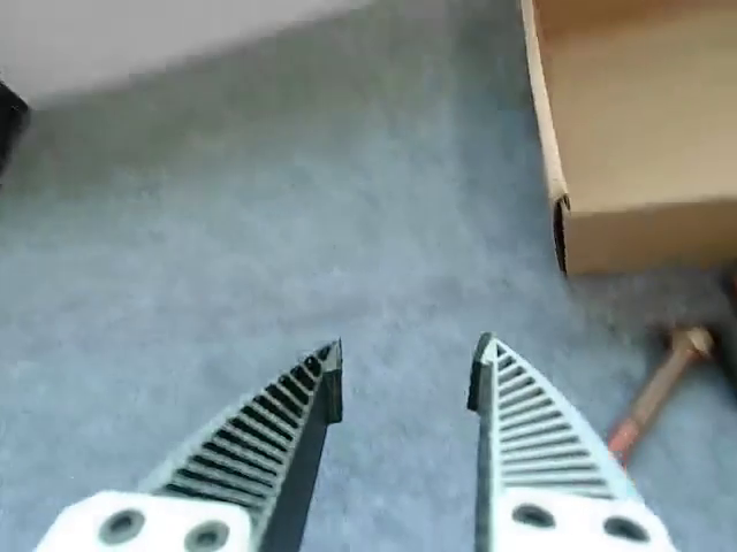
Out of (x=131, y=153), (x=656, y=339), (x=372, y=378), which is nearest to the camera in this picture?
(x=656, y=339)

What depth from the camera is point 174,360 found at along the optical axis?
0.942 ft

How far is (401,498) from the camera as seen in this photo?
218 mm

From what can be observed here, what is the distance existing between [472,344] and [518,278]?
38mm

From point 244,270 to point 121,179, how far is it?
14.3cm

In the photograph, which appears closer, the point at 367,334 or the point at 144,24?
the point at 367,334

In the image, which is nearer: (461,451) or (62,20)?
(461,451)

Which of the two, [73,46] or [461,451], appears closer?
[461,451]

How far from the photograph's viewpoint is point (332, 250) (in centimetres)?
28.2

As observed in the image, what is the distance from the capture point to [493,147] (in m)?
0.274

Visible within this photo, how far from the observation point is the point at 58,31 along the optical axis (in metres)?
0.441

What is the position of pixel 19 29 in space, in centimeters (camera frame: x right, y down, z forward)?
(-30.3, -21.3, 44.6)

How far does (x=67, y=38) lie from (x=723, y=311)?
51.2cm

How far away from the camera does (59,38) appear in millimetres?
445

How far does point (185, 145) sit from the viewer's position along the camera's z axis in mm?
362

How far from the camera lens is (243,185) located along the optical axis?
326 mm

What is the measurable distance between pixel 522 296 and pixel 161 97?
31.2 cm

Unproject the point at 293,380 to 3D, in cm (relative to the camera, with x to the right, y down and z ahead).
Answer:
(-1.6, 2.2, 10.9)

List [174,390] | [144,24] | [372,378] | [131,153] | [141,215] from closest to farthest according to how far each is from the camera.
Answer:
[372,378] < [174,390] < [141,215] < [131,153] < [144,24]

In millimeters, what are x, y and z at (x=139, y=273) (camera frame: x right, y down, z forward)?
(-143, -1, 326)

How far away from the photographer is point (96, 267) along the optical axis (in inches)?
13.45

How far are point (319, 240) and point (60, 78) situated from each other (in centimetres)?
34.5

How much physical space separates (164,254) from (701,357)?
0.288 metres
